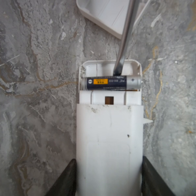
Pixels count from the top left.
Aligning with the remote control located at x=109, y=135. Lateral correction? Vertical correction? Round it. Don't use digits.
Zero centimetres right and three centimetres up
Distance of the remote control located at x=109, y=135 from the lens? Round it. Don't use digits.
Eight centimetres
